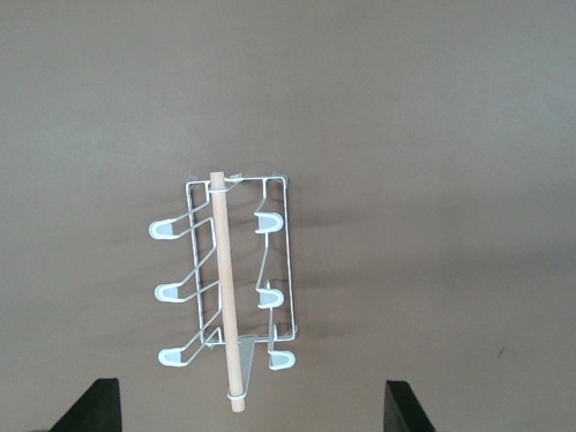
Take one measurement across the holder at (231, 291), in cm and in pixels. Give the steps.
True size ≈ 24.2 cm
Edge pixels: (216, 172), (231, 405)
Size in pixels = √((231 − 216)² + (405 − 172)²) = 233 px
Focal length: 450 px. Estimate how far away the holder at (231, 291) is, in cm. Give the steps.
Distance = focal length × true size ÷ size in pixels = 450 × 24.2 ÷ 233 = 46.7 cm
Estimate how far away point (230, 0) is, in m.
0.56
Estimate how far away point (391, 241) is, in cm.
61.3
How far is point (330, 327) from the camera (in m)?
0.64
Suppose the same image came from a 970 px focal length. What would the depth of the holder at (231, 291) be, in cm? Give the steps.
Distance = focal length × true size ÷ size in pixels = 970 × 24.2 ÷ 233 = 100.7 cm
